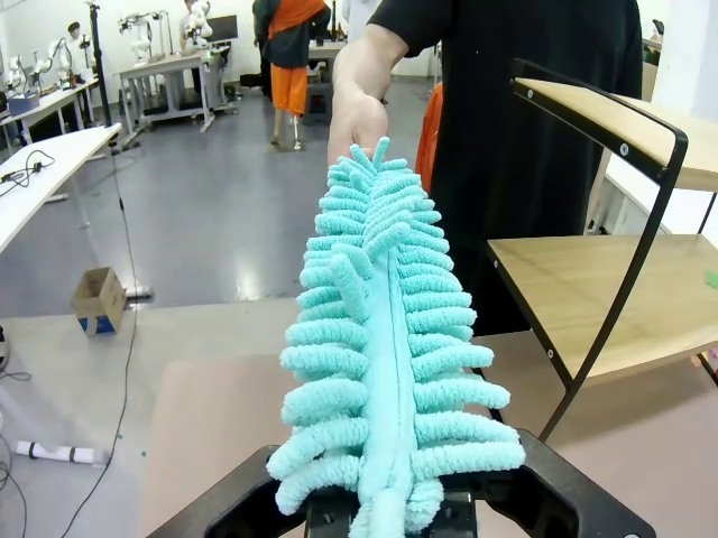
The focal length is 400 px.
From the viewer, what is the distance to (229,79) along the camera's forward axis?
5.26m

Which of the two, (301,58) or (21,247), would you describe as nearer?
(21,247)

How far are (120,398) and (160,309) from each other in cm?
53.4

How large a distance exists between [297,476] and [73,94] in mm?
4182

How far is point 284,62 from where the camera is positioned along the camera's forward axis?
9.435 ft

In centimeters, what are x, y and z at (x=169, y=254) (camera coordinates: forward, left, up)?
(216.3, 115.0, 19.7)

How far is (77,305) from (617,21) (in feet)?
6.86

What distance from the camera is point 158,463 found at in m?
0.37

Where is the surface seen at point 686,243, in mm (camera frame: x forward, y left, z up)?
(447, -453, 64)

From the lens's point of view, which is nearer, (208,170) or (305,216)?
(305,216)

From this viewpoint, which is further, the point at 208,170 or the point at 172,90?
the point at 172,90

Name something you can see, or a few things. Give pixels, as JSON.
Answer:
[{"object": "teal duster", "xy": [381, 349]}]

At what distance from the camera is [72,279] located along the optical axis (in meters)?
1.99

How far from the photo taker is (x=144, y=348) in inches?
64.06

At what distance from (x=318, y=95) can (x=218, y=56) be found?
140.0 centimetres

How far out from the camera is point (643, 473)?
0.36 meters

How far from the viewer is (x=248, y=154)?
3.28 meters

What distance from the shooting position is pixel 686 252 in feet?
1.41
